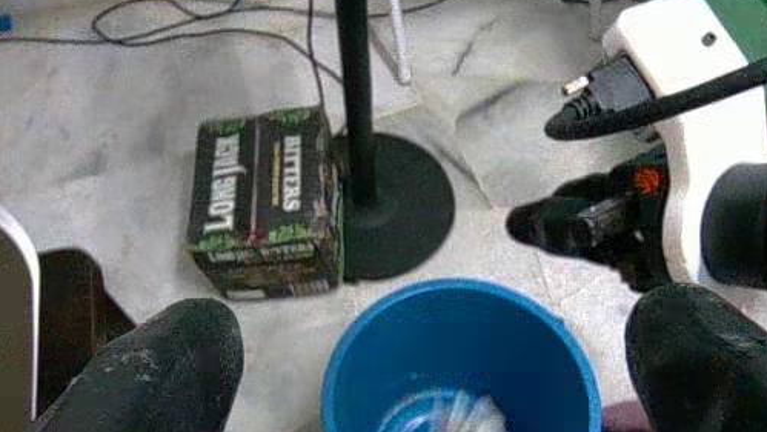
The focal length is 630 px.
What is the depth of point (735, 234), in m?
0.199
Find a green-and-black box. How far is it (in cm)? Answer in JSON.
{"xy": [263, 232], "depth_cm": 80.5}
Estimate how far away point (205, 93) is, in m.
1.104
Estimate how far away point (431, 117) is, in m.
1.082
